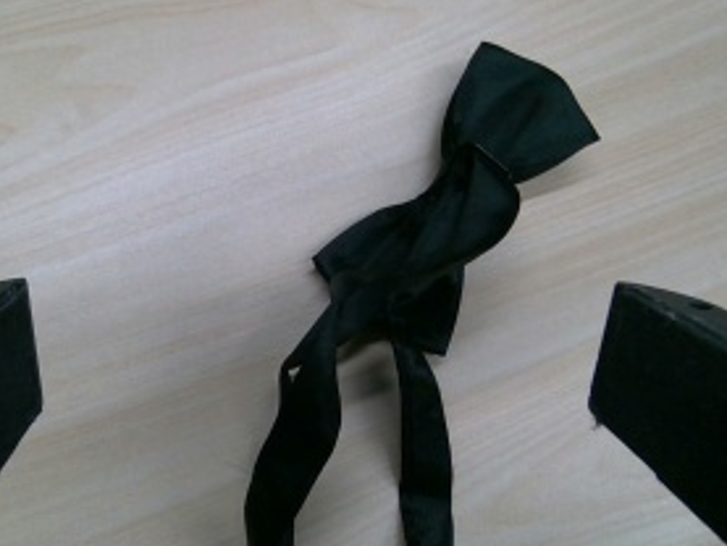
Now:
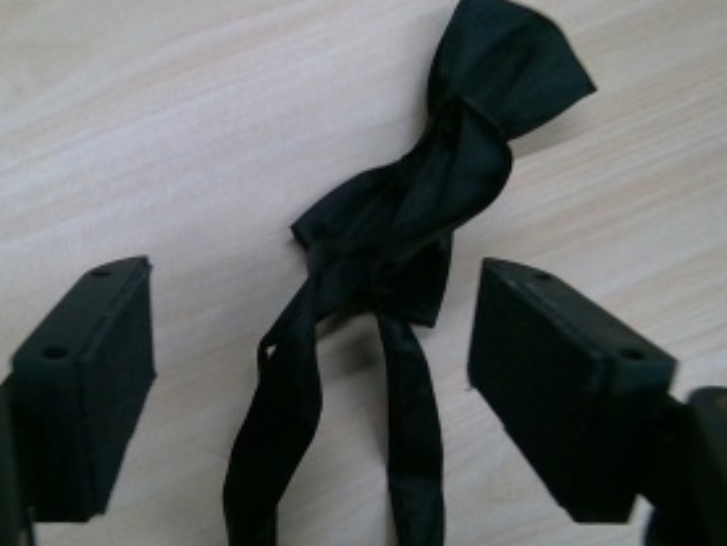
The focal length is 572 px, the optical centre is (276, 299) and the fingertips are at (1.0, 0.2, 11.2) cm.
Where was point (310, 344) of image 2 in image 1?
[331, 366]
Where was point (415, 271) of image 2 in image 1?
[428, 302]
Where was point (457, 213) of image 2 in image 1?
[468, 249]
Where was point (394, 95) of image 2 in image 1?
[411, 139]
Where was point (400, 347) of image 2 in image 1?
[413, 373]
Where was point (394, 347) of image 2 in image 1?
[408, 373]
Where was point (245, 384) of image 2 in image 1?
[267, 403]
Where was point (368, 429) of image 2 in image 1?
[382, 449]
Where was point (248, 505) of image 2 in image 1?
[266, 518]
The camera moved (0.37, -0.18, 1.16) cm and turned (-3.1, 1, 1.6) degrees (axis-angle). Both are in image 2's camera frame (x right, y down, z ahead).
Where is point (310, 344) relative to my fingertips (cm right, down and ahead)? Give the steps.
Match in image 1: (331, 366)
Lens distortion: small, but there's too little parallax to triangulate reliably
Estimated depth ≈ 12.1 cm
Right of the camera = (x − centre x) × depth ÷ focal length = (310 − 276) × 12.1 ÷ 572 = 0.7 cm
Down from the camera = (y − centre y) × depth ÷ focal length = (344 − 299) × 12.1 ÷ 572 = 1.0 cm
Offset = (right, down, depth) − fingertips = (0.7, 1.0, 12.1) − (1.0, 0.2, 11.2) = (-0.3, 0.8, 0.9) cm
Is that point where the fingertips would close? maybe
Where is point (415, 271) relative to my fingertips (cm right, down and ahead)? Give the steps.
Match in image 1: (428, 302)
Lens distortion: small
Without the rotation = (428, 302) rotated by (3.1, -1, -1.6) degrees = (417, 267)
Parallax in y = 267 − 271 = -4 px, too small to triangulate
Estimated depth ≈ 16.2 cm
Right of the camera = (x − centre x) × depth ÷ focal length = (415 − 276) × 16.2 ÷ 572 = 3.9 cm
Down from the camera = (y − centre y) × depth ÷ focal length = (271 − 299) × 16.2 ÷ 572 = -0.8 cm
Offset = (right, down, depth) − fingertips = (3.9, -0.8, 16.2) − (1.0, 0.2, 11.2) = (2.9, -1.0, 5.0) cm
Is that point where the fingertips would close? no
